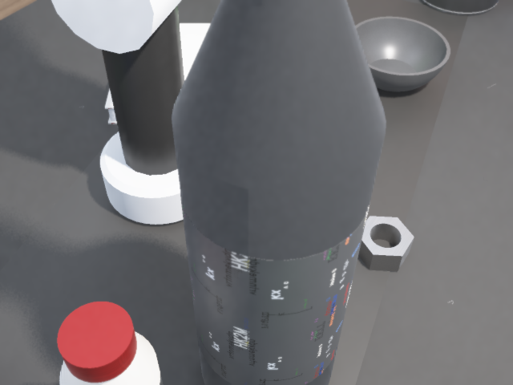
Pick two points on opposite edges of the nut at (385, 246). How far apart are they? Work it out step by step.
Real size ≈ 3.7 cm
Endpoints: (381, 269), (392, 217)
Size in the image = √((392 - 381)² + (269 - 217)²) = 53 px
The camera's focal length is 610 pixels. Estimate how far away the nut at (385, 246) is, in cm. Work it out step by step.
Depth = focal length · real size / size in the image = 610 · 3.7 / 53 = 42.6 cm
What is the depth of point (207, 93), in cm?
19.0
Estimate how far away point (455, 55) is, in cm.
56.2
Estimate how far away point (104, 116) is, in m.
0.50
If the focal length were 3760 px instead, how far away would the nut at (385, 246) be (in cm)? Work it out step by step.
Depth = focal length · real size / size in the image = 3760 · 3.7 / 53 = 262.5 cm
